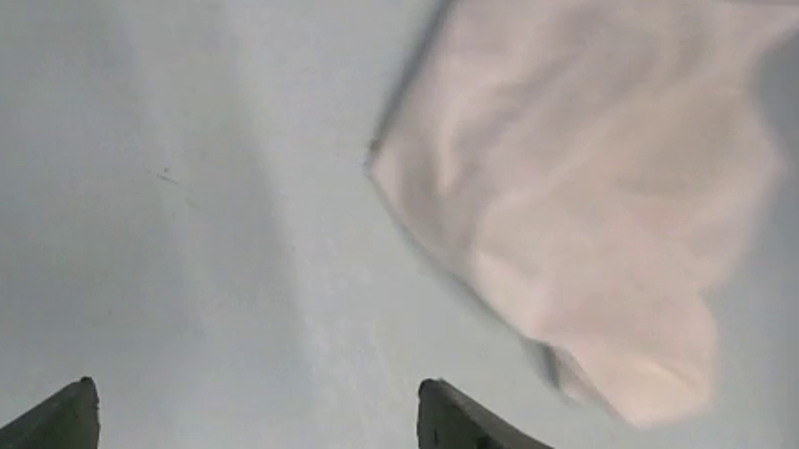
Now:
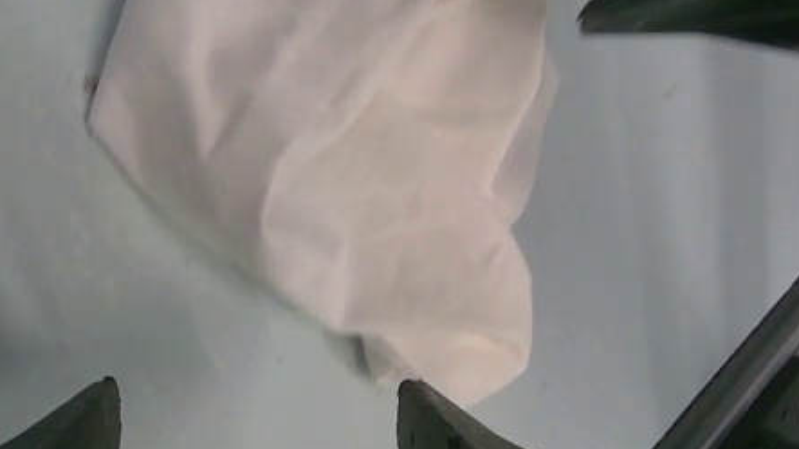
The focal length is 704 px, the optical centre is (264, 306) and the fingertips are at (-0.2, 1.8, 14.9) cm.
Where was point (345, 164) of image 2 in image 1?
[544, 214]
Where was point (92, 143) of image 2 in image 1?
[370, 184]
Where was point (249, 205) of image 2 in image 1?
[466, 236]
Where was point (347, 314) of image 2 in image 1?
[537, 327]
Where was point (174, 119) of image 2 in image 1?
[424, 172]
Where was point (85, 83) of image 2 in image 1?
[370, 145]
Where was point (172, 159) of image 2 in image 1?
[421, 199]
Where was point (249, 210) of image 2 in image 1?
[466, 239]
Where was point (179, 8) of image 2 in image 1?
[437, 99]
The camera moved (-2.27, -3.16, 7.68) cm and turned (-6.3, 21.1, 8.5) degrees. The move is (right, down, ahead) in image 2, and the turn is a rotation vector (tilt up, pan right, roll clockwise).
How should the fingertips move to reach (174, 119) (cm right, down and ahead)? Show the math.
Match in image 1: (424, 172)
Lens distortion: small
Corrected for the turn = (424, 172) rotated by (6.3, -21.1, -8.5) degrees = (135, 88)
Shift in x = 135 − 174 = -39 px
Pixels from centre = 135 − 264 = -129 px
Depth = (focal length × move right − pixels from centre × move ahead) ÷ shift = (704 × (-2.27) − (-129) × 7.68) ÷ (-39) = (-1598.08 − (-990.72)) ÷ (-39) = -607.36 ÷ (-39) = 15.6 cm
Right of the camera = (x − centre x) × depth ÷ focal length = (174 − 264) × 15.6 ÷ 704 = -2.0 cm
Down from the camera = (y − centre y) × depth ÷ focal length = (119 − 306) × 15.6 ÷ 704 = -4.1 cm
From the fingertips = (right, down, depth) − fingertips = (-2.0, -4.1, 15.6) − (-0.2, 1.8, 14.9) = (-1.8, -5.9, 0.7) cm
If I closed now, would that point be between the fingertips? no
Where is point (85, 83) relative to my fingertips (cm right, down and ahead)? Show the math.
Match in image 1: (370, 145)
Lens distortion: small, but the shift is too small to rely on once the turn is undone
Estimated depth ≈ 15.3 cm
Right of the camera = (x − centre x) × depth ÷ focal length = (85 − 264) × 15.3 ÷ 704 = -3.9 cm
Down from the camera = (y − centre y) × depth ÷ focal length = (83 − 306) × 15.3 ÷ 704 = -4.8 cm
From the fingertips = (right, down, depth) − fingertips = (-3.9, -4.8, 15.3) − (-0.2, 1.8, 14.9) = (-3.7, -6.6, 0.4) cm
If I closed now, would that point be between the fingertips? no
